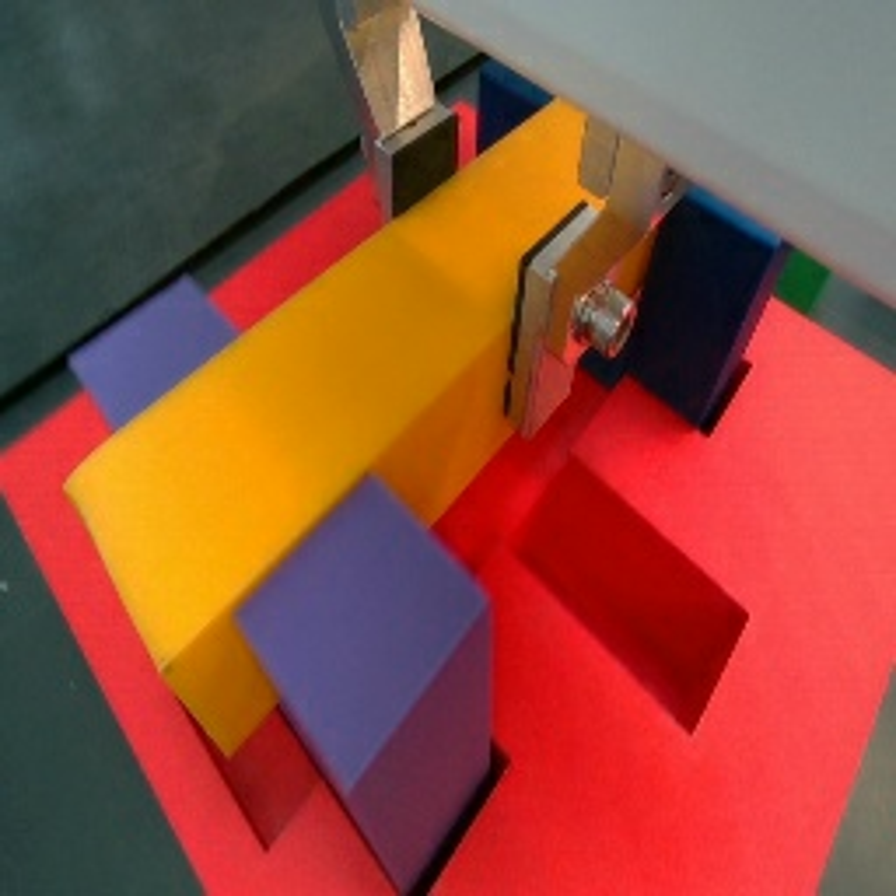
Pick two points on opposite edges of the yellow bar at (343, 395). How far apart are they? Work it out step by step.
Real size ≈ 14.1 cm
Edges: (139, 629), (579, 125)
Size in the image = √((579 − 139)² + (629 − 125)²) = 669 px
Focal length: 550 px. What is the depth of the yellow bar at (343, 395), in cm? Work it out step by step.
Distance from the camera = focal length × real size / size in the image = 550 × 14.1 / 669 = 11.6 cm
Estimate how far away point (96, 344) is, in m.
0.122
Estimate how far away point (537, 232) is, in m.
0.132
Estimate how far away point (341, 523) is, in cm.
9.4
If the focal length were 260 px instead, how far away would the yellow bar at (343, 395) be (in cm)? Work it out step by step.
Distance from the camera = focal length × real size / size in the image = 260 × 14.1 / 669 = 5.5 cm
